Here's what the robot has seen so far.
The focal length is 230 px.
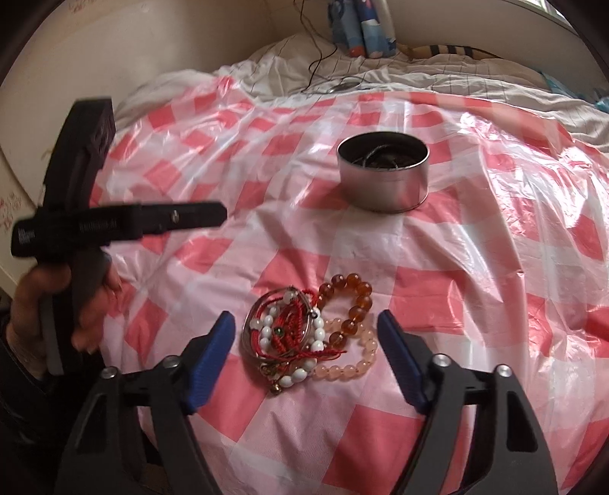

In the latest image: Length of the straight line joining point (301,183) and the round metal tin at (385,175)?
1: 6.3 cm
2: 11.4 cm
2
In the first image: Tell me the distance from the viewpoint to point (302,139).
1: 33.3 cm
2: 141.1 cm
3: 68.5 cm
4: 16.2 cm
1
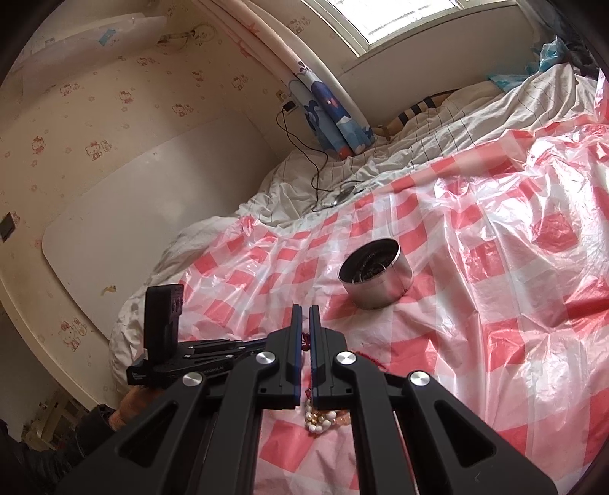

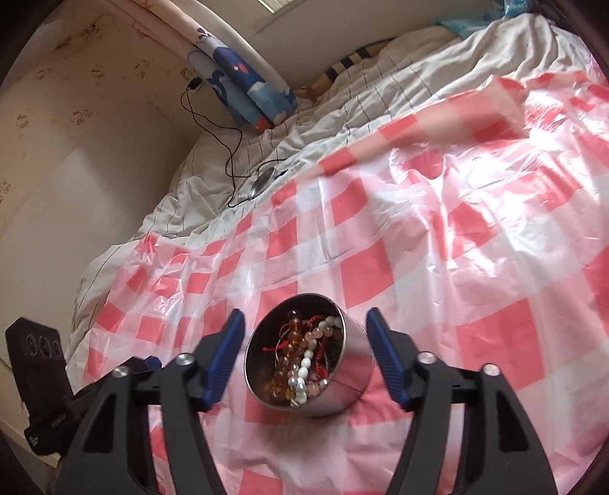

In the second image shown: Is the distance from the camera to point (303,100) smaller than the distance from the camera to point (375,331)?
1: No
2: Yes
1
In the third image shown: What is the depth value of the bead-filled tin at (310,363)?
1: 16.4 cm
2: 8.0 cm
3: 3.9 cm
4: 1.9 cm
1
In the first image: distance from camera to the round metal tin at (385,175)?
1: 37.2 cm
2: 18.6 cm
2
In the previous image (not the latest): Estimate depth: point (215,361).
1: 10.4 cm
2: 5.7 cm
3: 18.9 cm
3
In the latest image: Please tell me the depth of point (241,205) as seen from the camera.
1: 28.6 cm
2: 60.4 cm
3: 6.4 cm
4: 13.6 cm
2
